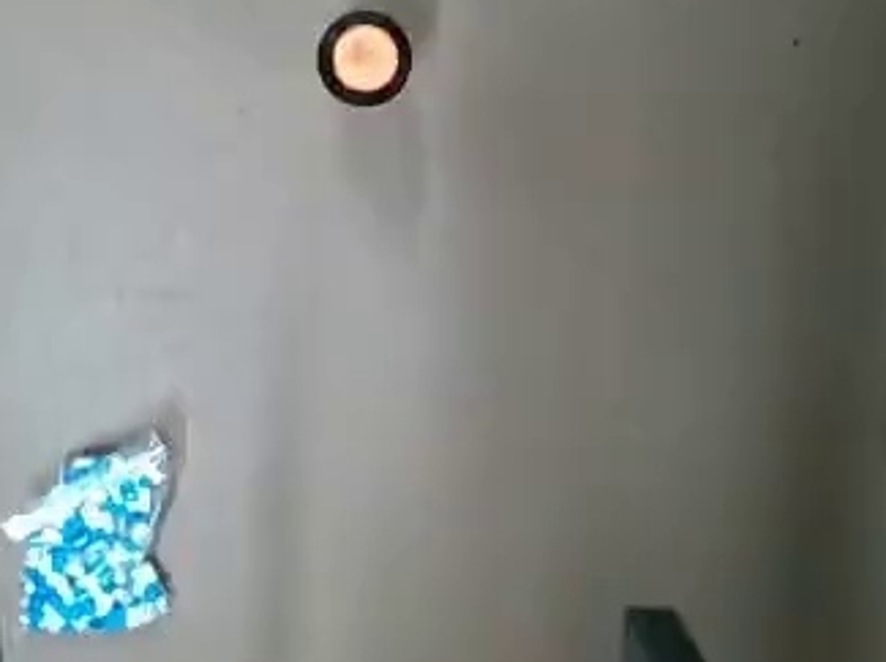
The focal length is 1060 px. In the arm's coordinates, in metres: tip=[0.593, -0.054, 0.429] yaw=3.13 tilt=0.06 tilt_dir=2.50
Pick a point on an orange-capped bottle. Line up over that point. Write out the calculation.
Orange-capped bottle: at (363, 58)
Going straight down, the gripper lands at: (330, 245)
Offset right in the picture ≈ 0.016 m
Offset up in the picture ≈ 0.097 m
Picture right, in the arm's axes = (cos(yaw), sin(yaw)) = (cos(3.13), sin(3.13)) = (-1.000, 0.012)
Picture up, in the arm's axes = (-sin(yaw), cos(yaw)) = (-0.012, -1.000)
Move = offset right × picture right + offset up × picture up = 0.016 × (-1.000, 0.012) + 0.097 × (-0.012, -1.000) = (-0.017, -0.097) m
New position = tip + move = (0.593, -0.054) + (-0.017, -0.097) = (0.576, -0.151) m
Distance to move = √((-0.017)² + (-0.097)²) = 0.098 m
Lined up before moving (within 0.02 m)? 0.098 ≥ 0.02, so no
